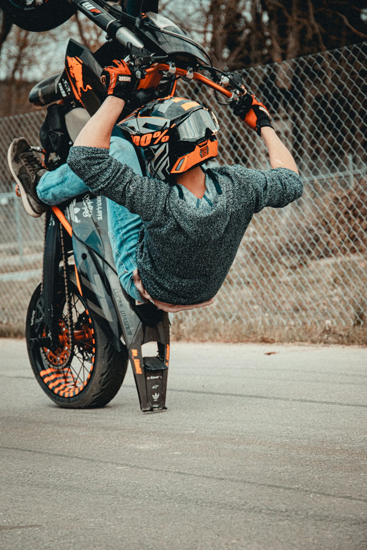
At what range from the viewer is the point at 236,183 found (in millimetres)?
6594

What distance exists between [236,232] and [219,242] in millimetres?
157

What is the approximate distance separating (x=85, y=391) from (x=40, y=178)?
1.26 metres

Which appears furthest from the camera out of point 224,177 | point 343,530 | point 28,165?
point 28,165

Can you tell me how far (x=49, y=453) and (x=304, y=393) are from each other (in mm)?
2374

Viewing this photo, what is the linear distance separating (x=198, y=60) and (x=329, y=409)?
2.11 m

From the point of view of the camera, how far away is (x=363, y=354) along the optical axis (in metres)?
10.8

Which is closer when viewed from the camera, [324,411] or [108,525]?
[108,525]

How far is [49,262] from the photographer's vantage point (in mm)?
8429

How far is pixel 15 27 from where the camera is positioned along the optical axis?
34.9 m

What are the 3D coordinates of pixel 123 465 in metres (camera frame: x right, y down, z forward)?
(-0.26, 0.84, 6.12)

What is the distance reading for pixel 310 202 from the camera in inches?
600

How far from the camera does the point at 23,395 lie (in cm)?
941

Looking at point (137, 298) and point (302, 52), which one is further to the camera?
point (302, 52)

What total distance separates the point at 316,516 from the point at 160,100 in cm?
255

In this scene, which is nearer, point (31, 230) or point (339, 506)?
point (339, 506)

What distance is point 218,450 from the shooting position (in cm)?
641

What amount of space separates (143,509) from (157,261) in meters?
1.84

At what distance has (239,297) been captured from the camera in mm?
15563

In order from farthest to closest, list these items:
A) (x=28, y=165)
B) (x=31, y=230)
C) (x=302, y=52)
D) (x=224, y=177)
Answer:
(x=302, y=52) > (x=31, y=230) > (x=28, y=165) > (x=224, y=177)

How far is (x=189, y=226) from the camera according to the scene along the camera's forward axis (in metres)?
6.31

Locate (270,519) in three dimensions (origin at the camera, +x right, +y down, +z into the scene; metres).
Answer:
(0.30, 0.84, 4.75)

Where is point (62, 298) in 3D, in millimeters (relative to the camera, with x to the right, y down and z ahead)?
(-742, 147, 8531)
